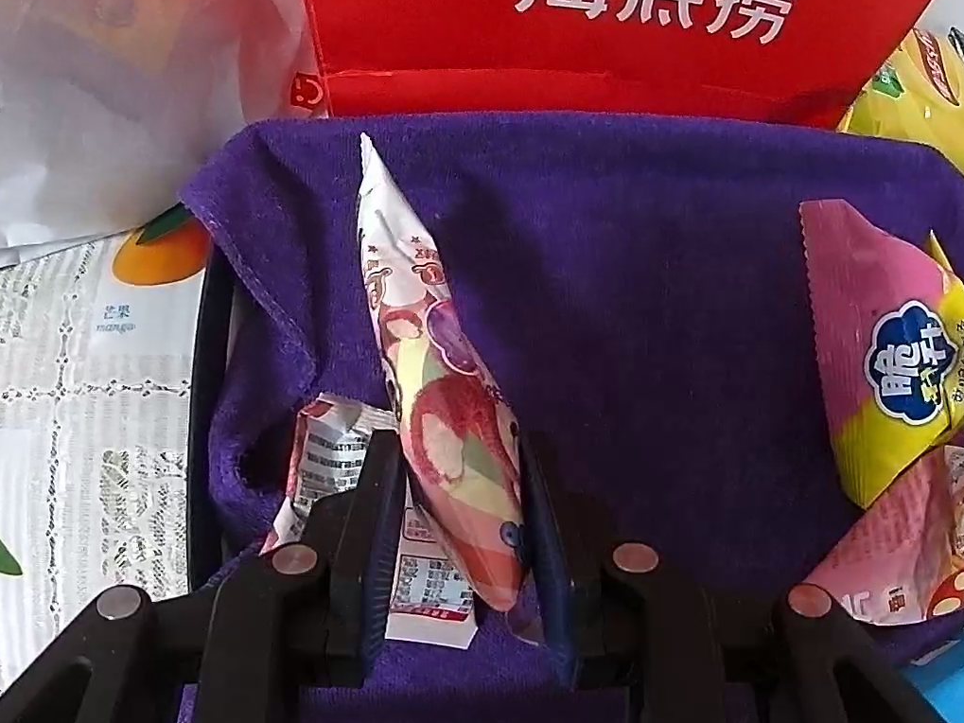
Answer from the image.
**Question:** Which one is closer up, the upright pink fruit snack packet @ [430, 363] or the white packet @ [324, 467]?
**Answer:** The upright pink fruit snack packet.

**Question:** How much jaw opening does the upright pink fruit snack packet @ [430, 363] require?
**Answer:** 0.02 m.

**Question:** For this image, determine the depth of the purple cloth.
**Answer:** 0.20 m.

